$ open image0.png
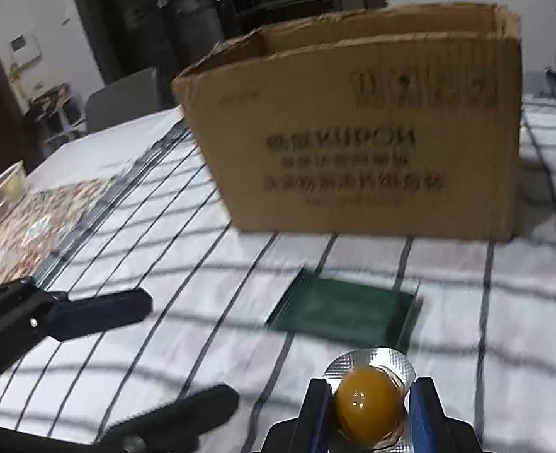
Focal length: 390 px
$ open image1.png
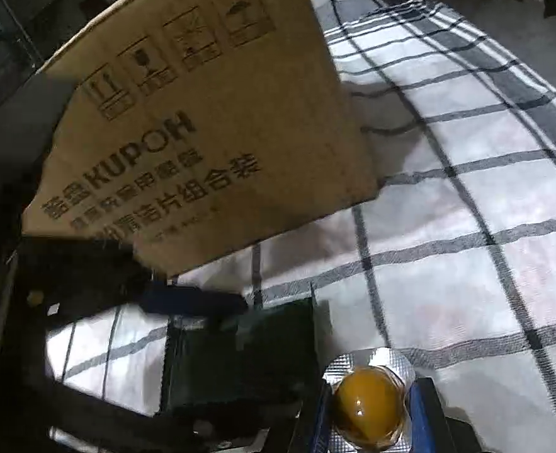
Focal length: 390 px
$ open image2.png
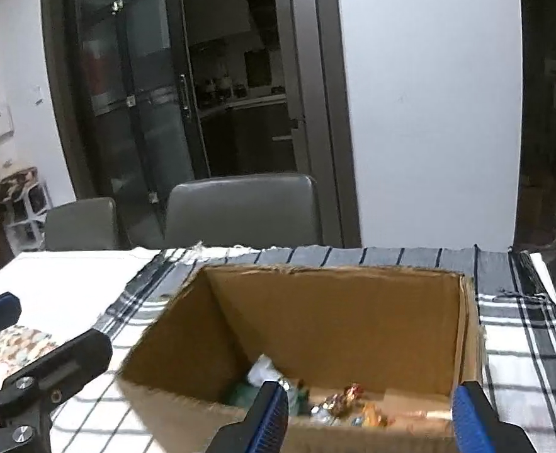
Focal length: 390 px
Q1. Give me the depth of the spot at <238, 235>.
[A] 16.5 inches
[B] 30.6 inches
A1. [B]

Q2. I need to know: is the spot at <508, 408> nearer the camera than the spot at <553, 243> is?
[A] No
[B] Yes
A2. [B]

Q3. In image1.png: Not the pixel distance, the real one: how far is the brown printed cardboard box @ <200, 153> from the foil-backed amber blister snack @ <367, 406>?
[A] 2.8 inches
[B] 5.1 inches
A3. [B]

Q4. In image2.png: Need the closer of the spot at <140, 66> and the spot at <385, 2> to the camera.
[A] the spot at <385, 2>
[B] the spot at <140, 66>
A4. [A]

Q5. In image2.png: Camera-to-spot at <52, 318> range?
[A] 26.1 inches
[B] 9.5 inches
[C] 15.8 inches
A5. [A]

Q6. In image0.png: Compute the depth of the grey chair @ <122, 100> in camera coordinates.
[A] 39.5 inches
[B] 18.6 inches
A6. [A]

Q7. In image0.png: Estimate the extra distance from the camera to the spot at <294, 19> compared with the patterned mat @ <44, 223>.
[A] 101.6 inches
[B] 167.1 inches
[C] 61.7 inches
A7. [A]

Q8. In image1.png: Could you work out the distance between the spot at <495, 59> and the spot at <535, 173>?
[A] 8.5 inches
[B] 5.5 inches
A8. [B]

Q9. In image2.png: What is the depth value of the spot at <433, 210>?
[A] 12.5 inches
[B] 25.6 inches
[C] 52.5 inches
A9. [C]

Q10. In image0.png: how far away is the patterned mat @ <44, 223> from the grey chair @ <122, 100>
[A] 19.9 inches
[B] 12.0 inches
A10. [A]

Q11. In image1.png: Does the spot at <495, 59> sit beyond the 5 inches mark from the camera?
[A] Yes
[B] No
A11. [A]

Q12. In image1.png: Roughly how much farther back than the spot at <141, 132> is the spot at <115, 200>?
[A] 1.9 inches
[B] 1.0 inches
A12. [B]

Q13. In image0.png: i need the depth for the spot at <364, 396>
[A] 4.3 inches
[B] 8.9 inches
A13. [A]

